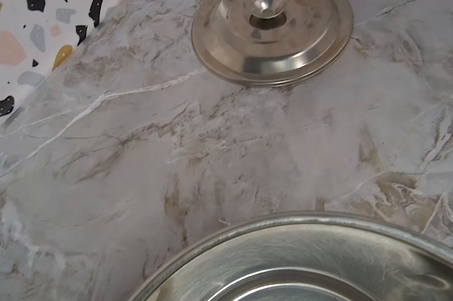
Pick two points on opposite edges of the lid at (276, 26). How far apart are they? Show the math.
Physical size: about 25.9 cm
Endpoints: (193, 45), (351, 10)
Apparent size = sqrt((351 - 193)^2 + (45 - 10)^2) = 162 px
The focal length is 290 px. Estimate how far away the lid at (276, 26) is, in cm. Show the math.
Distance from the camera = focal length * physical size / apparent size = 290 * 25.9 / 162 = 46.4 cm
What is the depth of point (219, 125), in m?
0.41
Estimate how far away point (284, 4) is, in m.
0.45
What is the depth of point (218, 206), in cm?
35.6
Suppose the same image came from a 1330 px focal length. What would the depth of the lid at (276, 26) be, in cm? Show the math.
Distance from the camera = focal length * physical size / apparent size = 1330 * 25.9 / 162 = 212.6 cm
